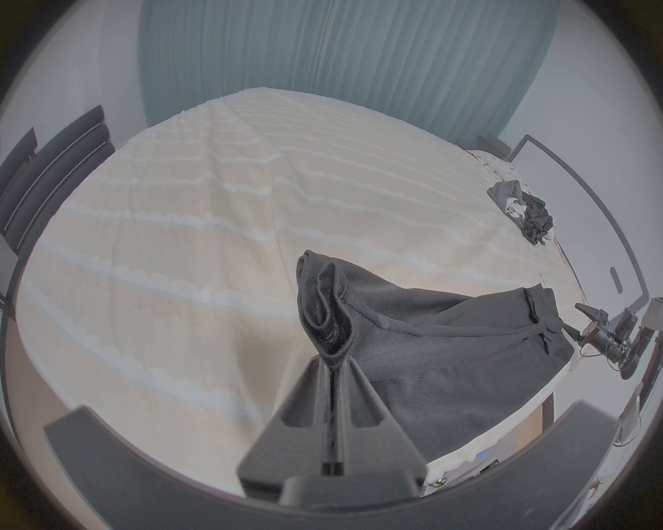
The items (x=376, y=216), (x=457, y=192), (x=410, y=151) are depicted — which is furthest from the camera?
(x=410, y=151)

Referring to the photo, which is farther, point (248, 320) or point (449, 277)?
point (449, 277)

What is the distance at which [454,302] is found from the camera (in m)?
0.174

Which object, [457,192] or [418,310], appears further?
[457,192]

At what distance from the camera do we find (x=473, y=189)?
483 mm

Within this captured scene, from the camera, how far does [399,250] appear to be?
0.207m

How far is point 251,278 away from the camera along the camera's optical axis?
14.4 centimetres

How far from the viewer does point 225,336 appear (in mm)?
115

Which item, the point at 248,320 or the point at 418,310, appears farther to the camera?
the point at 418,310

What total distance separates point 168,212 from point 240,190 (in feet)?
0.296

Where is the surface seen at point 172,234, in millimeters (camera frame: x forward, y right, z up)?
(145, -163, 32)

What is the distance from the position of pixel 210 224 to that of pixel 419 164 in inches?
20.33

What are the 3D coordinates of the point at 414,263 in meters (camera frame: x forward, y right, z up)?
(0.202, 0.100, 0.003)

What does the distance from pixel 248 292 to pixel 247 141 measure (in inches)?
12.12

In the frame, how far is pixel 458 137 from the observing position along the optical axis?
4.054 feet

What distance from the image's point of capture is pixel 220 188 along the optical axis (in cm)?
19.5

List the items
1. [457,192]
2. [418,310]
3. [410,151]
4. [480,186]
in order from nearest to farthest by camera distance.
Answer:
[418,310] → [457,192] → [410,151] → [480,186]

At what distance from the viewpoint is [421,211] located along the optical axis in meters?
0.276

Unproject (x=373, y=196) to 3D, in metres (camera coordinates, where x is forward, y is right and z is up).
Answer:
(0.261, 0.065, 0.105)

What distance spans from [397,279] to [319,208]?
0.398 feet

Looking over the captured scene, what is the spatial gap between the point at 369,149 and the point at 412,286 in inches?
14.66

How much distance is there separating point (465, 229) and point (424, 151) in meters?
0.459

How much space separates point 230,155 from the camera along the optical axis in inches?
9.49
